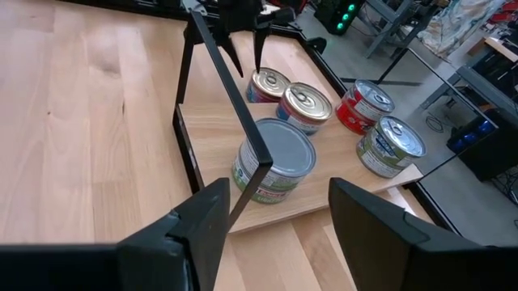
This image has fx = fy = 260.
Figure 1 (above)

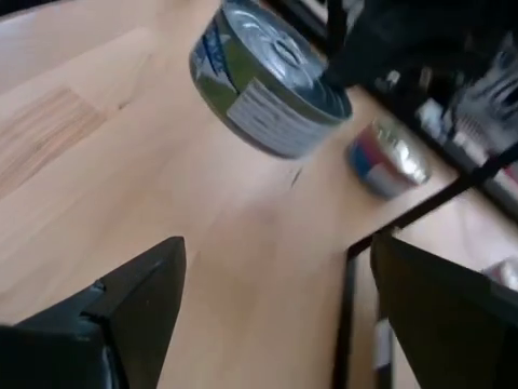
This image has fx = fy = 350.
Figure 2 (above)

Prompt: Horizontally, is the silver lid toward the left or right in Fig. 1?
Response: Right

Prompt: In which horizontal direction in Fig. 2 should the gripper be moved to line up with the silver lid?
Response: Right

